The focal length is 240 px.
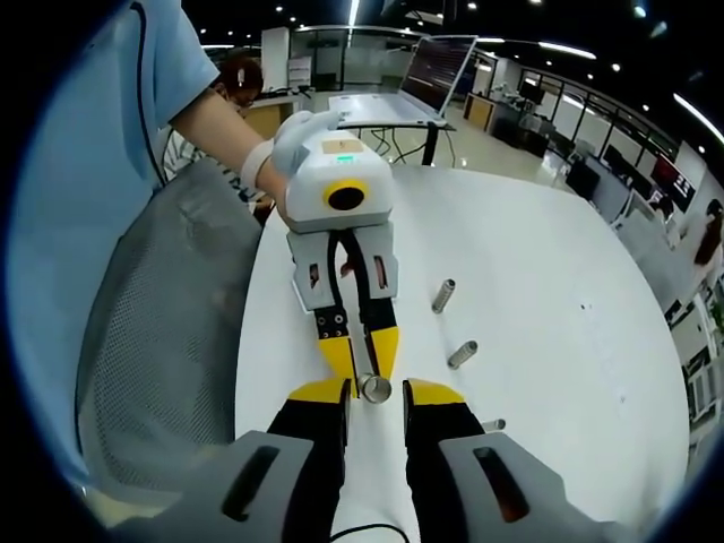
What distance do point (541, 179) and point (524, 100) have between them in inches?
80.11

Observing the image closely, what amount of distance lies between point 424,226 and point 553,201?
55.4 centimetres

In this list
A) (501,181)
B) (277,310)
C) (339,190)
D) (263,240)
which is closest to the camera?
(339,190)

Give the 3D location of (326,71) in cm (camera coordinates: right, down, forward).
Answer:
(-104.4, -471.5, 395.7)

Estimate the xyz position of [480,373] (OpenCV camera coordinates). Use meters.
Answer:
(0.134, 0.121, 0.258)

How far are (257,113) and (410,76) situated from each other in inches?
64.73

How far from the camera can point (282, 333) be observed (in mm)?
276

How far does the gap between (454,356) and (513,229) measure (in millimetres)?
356

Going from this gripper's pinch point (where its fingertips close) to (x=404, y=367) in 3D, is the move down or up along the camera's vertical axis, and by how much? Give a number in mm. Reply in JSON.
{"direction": "down", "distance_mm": 43}

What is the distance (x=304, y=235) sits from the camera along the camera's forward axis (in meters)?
0.18

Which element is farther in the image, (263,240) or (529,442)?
(263,240)

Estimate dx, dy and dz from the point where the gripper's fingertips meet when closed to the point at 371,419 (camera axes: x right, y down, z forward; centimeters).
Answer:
(-0.4, 8.9, 9.6)

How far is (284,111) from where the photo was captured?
163.8 cm

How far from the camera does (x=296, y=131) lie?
0.472ft

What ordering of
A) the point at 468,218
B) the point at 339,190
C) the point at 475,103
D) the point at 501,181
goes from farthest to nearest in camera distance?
the point at 475,103 > the point at 501,181 > the point at 468,218 > the point at 339,190

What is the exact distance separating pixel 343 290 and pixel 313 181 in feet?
0.70

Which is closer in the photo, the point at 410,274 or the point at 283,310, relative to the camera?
the point at 283,310

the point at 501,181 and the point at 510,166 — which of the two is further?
the point at 510,166

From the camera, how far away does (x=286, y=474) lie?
43 mm

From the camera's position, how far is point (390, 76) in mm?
4059

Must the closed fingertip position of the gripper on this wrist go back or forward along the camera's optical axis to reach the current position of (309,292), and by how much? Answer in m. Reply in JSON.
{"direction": "forward", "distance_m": 0.050}

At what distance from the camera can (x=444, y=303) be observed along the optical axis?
0.965 ft

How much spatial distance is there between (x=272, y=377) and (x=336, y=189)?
219 millimetres

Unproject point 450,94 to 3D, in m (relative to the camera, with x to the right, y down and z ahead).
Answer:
(0.171, -0.393, 0.388)

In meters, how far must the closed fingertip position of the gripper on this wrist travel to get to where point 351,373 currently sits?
0.06

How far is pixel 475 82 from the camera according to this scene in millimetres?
3762

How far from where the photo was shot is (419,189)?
0.51 m
